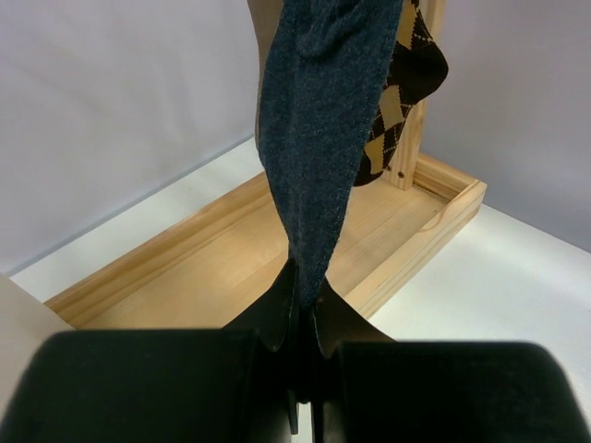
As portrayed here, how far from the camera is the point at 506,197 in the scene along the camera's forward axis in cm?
52.3

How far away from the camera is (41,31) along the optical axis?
0.412 meters

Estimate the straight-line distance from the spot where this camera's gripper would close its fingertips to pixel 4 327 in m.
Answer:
0.279

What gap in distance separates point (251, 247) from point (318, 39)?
15.24 inches

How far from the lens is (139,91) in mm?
519

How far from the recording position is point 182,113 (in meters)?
0.580

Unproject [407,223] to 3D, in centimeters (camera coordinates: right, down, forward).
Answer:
(14.2, 0.2, 47.8)

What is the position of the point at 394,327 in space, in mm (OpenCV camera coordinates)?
(101, 112, 383)

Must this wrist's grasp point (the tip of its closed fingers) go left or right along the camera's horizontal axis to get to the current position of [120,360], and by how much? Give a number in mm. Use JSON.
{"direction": "left", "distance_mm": 18}

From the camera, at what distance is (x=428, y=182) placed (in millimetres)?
503

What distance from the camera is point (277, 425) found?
0.204 feet

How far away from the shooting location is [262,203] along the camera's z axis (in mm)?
520

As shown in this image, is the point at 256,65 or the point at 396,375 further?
the point at 256,65

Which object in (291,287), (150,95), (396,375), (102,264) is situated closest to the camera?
(396,375)

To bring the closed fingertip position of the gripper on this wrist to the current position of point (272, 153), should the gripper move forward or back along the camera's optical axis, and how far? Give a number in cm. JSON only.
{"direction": "back", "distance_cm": 2.1}

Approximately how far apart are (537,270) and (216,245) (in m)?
0.394

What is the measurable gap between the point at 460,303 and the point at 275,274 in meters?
0.213

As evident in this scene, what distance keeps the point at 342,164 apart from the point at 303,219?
0.82 inches

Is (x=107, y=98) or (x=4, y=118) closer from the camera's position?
(x=4, y=118)

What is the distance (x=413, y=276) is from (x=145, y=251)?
31.9cm

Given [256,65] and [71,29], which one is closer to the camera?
[71,29]

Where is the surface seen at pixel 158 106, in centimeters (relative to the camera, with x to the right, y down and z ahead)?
(-21.7, -17.7, 54.9)

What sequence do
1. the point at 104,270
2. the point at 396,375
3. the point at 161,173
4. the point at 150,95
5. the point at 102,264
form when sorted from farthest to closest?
the point at 161,173
the point at 150,95
the point at 102,264
the point at 104,270
the point at 396,375

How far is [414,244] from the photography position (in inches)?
15.63

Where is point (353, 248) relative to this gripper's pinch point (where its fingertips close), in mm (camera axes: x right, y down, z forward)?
(66, 15, 308)

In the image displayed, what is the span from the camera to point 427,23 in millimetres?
365

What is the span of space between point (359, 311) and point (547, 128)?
327 mm
